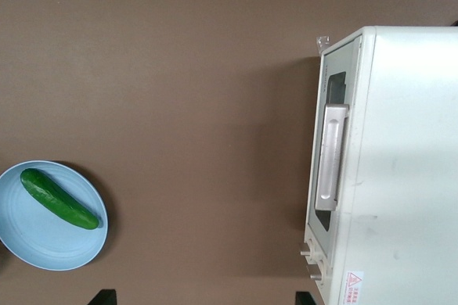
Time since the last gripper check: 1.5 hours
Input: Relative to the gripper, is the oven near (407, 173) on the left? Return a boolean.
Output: False
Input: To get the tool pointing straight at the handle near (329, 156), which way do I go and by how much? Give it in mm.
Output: Adjust 130mm to the right and 64mm up.
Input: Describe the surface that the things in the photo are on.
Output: They are on a plain, brown, flat surface.
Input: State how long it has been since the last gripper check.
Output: 1.5 hours
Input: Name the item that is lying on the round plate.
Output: a green cucumber
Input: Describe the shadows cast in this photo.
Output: soft, darker areas beside the objects
